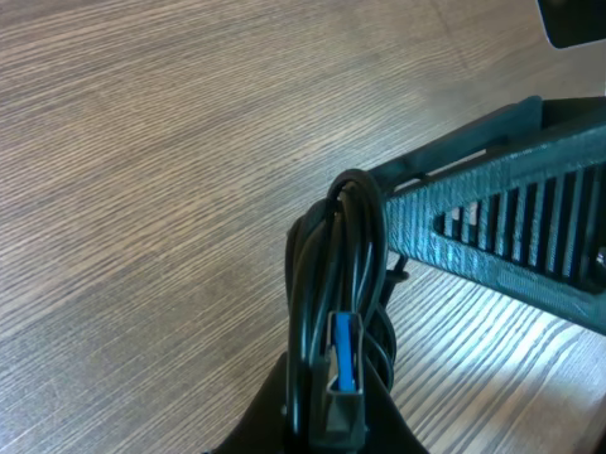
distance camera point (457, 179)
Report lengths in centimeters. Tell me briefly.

Roughly 10.8 centimetres from the viewpoint.

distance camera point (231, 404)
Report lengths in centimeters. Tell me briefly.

Roughly 24.7 centimetres from the viewpoint.

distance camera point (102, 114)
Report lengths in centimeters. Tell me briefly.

Roughly 25.2 centimetres from the viewpoint.

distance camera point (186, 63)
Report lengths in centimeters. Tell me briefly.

Roughly 27.8 centimetres from the viewpoint.

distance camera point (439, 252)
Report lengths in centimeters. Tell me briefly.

Roughly 11.3 centimetres from the viewpoint.

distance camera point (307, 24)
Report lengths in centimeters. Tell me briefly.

Roughly 32.1 centimetres from the viewpoint.

